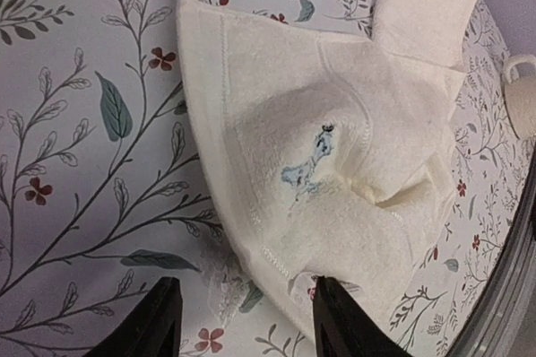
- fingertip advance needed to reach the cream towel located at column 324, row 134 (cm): 6.8
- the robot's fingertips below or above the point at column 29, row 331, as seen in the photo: above
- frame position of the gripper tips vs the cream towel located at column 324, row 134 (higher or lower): lower
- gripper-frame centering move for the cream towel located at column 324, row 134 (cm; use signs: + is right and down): [+3.7, -2.6]
